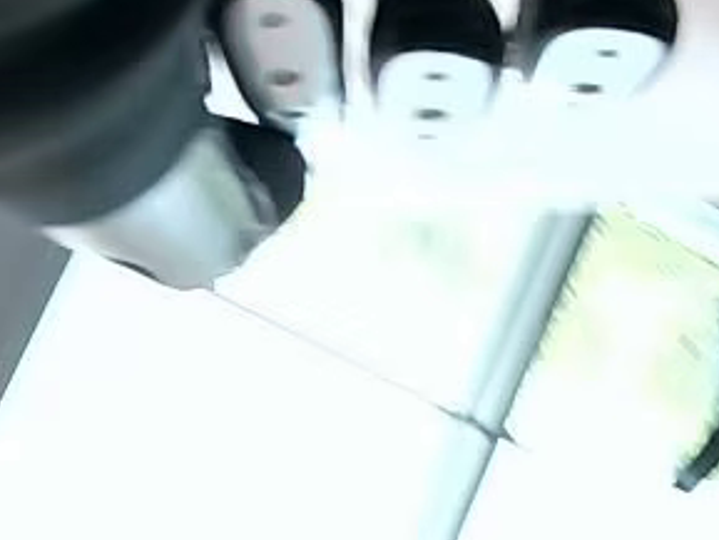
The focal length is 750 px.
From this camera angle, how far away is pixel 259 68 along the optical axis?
0.102 m

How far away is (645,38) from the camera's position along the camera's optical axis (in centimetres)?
9.4

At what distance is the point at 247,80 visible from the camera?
0.107 m

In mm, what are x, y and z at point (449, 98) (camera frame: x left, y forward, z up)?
(-12, 100, 23)

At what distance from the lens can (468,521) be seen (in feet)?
6.033

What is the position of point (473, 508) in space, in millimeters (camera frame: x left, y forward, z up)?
(-272, 1838, -564)

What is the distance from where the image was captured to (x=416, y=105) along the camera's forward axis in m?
0.102

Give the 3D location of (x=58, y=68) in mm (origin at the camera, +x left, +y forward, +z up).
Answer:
(24, 59, 16)

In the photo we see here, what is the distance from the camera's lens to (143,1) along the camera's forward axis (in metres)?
0.060

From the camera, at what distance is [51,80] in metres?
0.059

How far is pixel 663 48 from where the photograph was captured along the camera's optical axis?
0.313 feet

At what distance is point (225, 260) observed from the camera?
0.344ft
